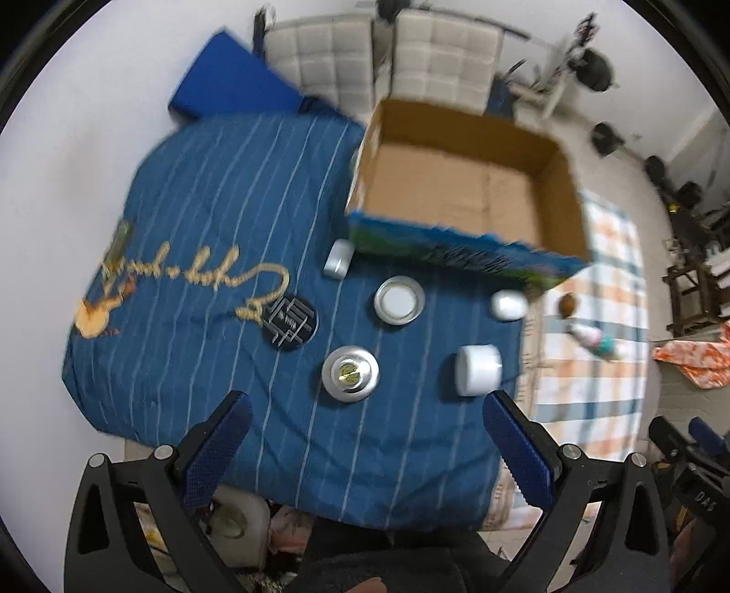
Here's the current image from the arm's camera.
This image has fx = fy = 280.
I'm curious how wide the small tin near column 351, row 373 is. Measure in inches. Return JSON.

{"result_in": 2.8}

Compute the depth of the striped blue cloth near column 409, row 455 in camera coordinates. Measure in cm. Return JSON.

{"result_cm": 35.8}

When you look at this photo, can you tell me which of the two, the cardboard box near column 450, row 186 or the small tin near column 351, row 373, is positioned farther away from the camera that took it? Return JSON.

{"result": "cardboard box"}

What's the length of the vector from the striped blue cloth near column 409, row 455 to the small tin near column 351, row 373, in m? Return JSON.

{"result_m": 0.151}

